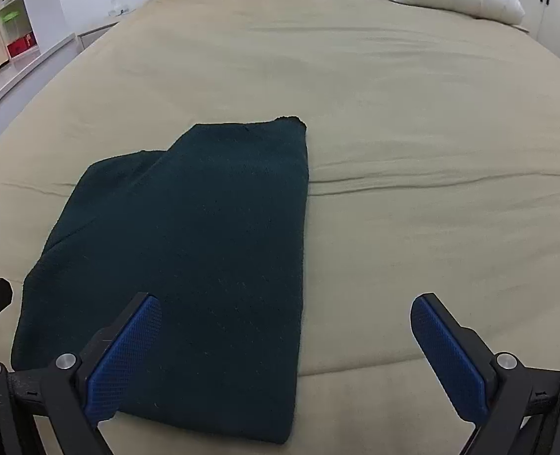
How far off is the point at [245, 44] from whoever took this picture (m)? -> The point at [245, 44] appears at a camera distance of 0.570 m.
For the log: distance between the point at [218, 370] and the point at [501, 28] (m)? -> The real-world distance between the point at [218, 370] and the point at [501, 28] is approximately 1.302 m.
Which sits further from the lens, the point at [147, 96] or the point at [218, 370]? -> Comparing the point at [218, 370] with the point at [147, 96], the object at greater depth is the point at [147, 96].
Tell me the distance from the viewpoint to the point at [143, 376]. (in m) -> The estimated depth of the point at [143, 376] from the camera is 0.185 m.
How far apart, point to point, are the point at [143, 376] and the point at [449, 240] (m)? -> Taking depth into account, the point at [143, 376] and the point at [449, 240] are 0.271 m apart.
